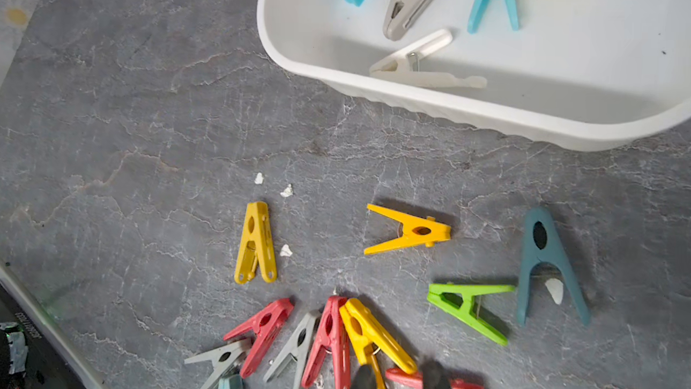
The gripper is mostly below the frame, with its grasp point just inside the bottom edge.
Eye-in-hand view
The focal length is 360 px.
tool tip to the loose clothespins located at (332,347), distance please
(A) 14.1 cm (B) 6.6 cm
A
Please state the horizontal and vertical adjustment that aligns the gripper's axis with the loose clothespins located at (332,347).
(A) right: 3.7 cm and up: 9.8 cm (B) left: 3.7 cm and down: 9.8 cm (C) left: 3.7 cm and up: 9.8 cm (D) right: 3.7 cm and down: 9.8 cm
B
